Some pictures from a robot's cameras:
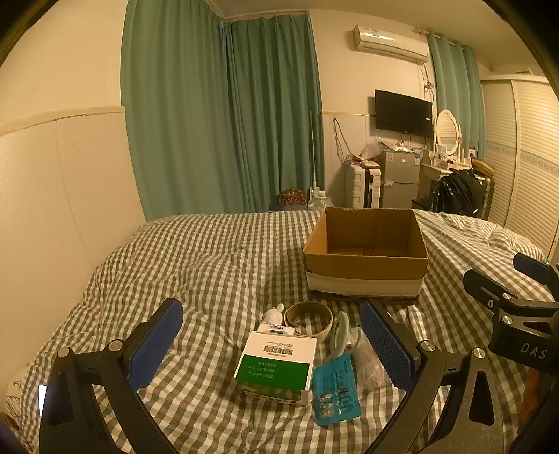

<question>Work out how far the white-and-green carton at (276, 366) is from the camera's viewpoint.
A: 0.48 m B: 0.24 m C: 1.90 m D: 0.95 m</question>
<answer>B</answer>
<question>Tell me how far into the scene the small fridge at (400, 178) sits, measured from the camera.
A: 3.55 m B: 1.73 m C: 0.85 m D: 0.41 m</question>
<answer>B</answer>
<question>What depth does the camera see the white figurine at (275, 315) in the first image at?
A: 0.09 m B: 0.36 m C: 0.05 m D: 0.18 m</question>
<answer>B</answer>
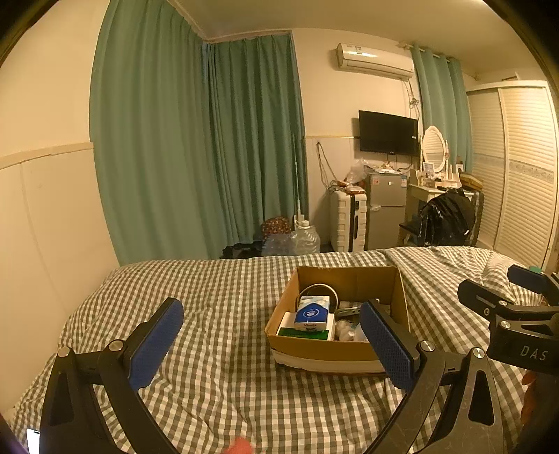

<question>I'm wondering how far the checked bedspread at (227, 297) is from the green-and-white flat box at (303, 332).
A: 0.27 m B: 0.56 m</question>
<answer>A</answer>
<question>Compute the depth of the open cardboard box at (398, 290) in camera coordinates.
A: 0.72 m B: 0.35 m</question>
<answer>B</answer>
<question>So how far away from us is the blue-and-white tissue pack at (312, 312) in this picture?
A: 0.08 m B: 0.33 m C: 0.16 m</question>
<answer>B</answer>
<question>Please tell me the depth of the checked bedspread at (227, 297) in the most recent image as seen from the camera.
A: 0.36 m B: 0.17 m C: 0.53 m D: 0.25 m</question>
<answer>C</answer>
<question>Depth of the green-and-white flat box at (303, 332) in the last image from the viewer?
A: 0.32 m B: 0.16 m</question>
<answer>A</answer>
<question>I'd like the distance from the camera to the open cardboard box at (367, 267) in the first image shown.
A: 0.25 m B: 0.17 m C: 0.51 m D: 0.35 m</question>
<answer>D</answer>
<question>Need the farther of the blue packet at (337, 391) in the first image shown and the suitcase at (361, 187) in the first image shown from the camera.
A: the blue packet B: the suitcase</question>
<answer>B</answer>
